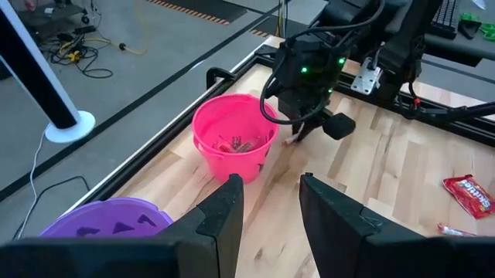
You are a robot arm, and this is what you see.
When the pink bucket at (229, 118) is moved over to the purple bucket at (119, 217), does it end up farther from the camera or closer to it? closer
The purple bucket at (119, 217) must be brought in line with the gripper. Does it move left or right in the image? right
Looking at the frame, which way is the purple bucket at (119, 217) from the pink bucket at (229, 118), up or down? down
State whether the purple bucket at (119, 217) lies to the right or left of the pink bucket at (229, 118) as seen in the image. left
